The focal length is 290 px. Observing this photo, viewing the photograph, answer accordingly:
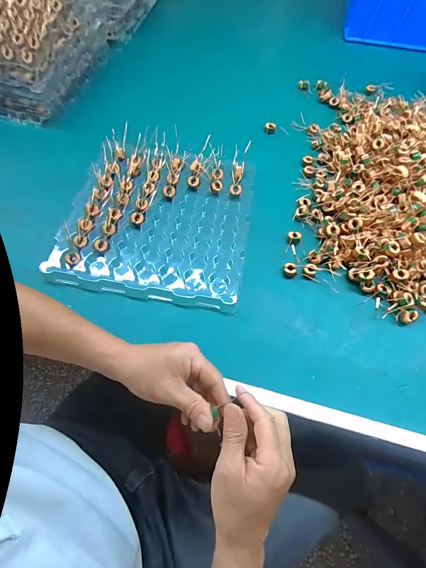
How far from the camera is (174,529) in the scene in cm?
42.2

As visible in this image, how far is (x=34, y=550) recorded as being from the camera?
0.238 m

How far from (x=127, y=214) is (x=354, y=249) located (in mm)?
365

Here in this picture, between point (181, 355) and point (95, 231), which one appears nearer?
point (181, 355)

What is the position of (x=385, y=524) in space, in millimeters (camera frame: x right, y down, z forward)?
(528, 738, 899)

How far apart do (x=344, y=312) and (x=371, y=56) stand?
30.02 inches

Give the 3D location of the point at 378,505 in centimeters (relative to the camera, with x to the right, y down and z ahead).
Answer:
(51.6, 69.2, 91.5)

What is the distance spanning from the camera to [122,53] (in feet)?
2.421

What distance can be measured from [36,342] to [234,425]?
23.5 cm

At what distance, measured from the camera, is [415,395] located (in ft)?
1.269

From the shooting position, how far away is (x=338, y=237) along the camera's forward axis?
1.490ft

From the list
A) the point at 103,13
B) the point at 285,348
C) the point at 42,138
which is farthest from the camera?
the point at 103,13

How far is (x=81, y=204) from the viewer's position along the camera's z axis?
0.480 metres

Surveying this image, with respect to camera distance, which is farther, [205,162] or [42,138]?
[42,138]

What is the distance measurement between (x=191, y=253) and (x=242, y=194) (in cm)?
15.5

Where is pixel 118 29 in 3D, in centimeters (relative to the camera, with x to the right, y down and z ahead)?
(-22.6, -60.9, 70.1)

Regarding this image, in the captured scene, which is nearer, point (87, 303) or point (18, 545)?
point (18, 545)

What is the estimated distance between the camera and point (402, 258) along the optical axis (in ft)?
1.422

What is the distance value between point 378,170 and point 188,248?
354mm

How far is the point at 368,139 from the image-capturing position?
0.523m

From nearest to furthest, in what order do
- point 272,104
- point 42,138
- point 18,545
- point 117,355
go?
point 18,545, point 117,355, point 42,138, point 272,104

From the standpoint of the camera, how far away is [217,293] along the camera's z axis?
16.65 inches

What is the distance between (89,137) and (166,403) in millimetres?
518
